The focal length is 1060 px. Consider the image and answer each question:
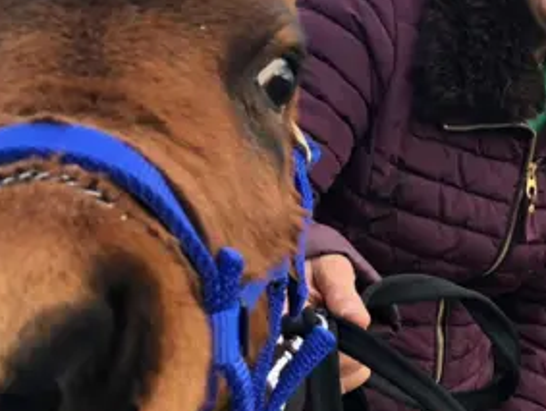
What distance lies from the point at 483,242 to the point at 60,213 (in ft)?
4.80

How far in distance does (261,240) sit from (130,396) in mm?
490

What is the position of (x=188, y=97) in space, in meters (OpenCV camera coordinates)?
(-0.12, -0.16, 1.61)

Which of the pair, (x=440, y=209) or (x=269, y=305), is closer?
(x=269, y=305)

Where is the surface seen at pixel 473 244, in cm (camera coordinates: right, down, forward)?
(48, 9, 254)

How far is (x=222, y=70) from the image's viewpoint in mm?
1728

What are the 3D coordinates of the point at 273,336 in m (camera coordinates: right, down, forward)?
(0.00, 0.21, 1.74)

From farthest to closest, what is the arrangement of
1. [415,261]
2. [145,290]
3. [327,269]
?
[415,261], [327,269], [145,290]

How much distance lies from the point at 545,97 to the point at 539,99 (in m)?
0.03

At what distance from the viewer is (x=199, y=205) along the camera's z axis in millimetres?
1490

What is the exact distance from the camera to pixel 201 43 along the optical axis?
5.57ft

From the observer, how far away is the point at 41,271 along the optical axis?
120cm

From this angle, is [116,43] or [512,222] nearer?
[116,43]

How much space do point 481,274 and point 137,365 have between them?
1.55 metres

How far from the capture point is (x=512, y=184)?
2535 mm

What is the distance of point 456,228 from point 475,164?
0.52 ft

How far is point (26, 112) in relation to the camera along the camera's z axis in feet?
4.94

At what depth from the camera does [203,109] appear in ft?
5.36

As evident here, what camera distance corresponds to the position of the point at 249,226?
1664 mm

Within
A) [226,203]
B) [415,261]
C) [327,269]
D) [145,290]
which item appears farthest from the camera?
[415,261]

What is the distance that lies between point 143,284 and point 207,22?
589 mm

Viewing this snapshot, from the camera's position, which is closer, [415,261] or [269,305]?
[269,305]

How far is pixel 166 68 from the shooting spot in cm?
162
